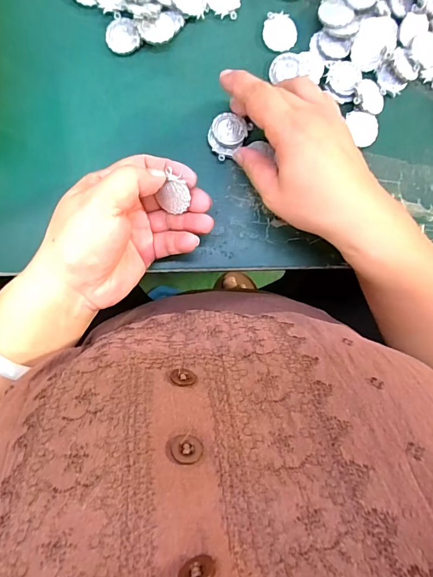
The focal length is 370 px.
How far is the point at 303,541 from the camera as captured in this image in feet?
0.44

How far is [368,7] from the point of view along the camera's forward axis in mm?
295

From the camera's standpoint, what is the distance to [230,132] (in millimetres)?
291

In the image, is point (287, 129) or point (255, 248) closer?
point (287, 129)

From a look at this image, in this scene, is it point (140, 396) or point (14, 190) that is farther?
point (14, 190)

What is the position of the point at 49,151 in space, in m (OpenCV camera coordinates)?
(-0.129, -0.106, 0.289)

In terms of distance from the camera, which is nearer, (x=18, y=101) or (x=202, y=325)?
(x=202, y=325)

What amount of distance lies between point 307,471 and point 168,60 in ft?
0.99

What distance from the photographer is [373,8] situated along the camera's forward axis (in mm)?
295

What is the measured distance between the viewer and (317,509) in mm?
143

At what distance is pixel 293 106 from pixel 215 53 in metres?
0.11

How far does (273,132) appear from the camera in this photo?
236 millimetres

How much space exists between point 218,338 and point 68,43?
260 millimetres

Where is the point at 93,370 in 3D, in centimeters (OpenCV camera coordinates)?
(-6.2, 4.1, 18.9)

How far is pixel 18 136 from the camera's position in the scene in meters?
0.29

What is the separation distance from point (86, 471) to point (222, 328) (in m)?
0.10

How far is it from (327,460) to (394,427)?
33mm

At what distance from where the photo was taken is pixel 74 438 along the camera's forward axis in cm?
15.4

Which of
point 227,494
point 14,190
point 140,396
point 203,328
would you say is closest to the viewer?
point 227,494

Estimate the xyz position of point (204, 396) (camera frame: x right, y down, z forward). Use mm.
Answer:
(-6, 50, 173)

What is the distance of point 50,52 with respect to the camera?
29.0 cm

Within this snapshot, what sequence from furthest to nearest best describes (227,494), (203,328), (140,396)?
(203,328) > (140,396) > (227,494)

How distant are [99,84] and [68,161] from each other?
0.07m
